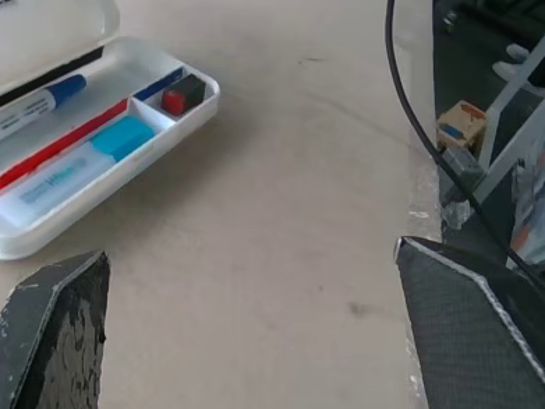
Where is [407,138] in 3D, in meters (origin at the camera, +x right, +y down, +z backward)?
(0.096, -0.046, -0.414)

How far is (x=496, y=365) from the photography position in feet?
0.24

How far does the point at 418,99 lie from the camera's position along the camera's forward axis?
0.46 m

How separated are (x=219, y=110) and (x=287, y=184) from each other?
2.99 inches

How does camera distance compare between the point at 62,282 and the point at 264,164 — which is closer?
the point at 62,282

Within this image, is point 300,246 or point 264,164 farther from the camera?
point 264,164

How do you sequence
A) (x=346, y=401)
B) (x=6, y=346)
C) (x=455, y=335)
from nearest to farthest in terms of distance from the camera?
(x=6, y=346) < (x=455, y=335) < (x=346, y=401)

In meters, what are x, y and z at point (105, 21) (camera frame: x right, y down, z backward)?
(-0.104, -0.114, -0.339)

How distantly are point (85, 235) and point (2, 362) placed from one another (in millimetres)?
203

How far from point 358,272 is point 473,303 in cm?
21.9

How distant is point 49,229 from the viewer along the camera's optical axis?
0.24 metres

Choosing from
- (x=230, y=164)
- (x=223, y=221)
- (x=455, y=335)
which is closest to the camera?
(x=455, y=335)

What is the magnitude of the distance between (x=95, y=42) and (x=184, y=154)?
0.09 metres

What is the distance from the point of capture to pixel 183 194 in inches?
11.74

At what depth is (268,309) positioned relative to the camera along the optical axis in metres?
0.26

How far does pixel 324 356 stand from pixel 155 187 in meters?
0.12

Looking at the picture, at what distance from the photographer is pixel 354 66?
0.47m

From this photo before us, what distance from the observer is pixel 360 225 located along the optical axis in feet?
1.07

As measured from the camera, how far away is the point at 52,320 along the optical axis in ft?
0.23

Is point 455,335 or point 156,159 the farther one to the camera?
point 156,159

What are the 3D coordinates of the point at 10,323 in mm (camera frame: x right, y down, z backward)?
(-34, 15, -67)

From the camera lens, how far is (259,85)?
0.41 m

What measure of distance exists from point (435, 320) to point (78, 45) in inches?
11.61
